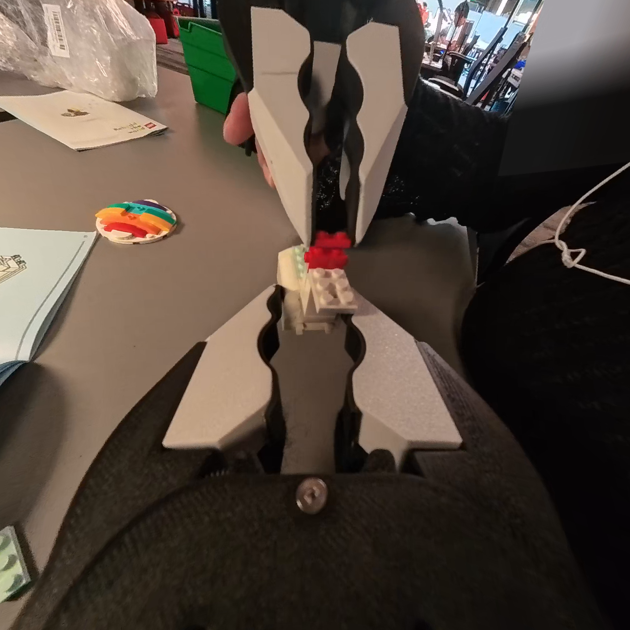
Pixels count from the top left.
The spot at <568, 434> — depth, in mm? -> 138 mm
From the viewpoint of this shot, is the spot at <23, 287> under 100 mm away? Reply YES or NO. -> NO
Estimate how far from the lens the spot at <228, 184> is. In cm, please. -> 32.1 cm
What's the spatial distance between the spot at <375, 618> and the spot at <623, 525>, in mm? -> 152 mm
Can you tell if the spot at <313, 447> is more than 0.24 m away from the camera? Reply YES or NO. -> NO
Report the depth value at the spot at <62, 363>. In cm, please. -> 15.7 cm
